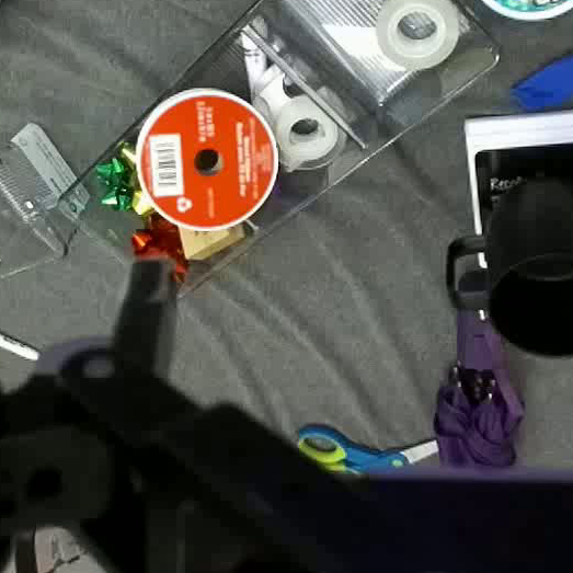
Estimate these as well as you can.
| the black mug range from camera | 48.6 cm. |
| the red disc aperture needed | 9.9 cm. |
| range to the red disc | 57.0 cm. |
